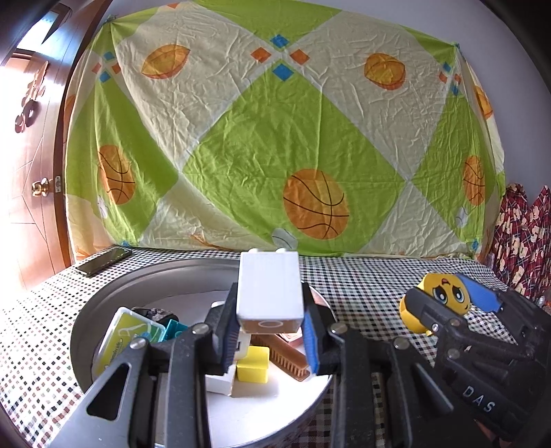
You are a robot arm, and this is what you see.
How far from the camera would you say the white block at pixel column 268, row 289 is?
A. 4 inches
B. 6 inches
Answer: A
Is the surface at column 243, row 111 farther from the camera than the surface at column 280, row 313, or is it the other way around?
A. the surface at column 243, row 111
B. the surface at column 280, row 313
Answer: A
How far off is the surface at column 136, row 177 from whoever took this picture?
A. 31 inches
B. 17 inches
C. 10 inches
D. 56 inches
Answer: B
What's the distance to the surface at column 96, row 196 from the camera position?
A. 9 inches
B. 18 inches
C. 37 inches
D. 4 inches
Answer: B
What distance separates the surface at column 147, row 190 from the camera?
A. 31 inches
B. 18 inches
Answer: B
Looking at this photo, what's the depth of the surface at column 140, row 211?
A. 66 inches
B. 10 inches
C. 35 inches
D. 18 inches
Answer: D
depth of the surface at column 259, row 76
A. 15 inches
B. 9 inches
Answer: A
